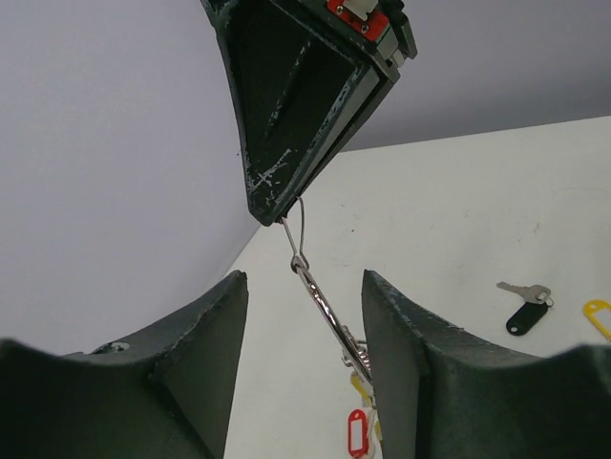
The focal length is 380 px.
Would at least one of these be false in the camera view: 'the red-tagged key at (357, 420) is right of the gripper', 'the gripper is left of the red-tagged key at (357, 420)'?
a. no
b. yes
a.
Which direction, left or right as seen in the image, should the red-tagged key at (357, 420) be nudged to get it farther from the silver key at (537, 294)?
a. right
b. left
b.
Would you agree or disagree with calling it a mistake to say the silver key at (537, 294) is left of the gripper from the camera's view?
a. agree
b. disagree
a.
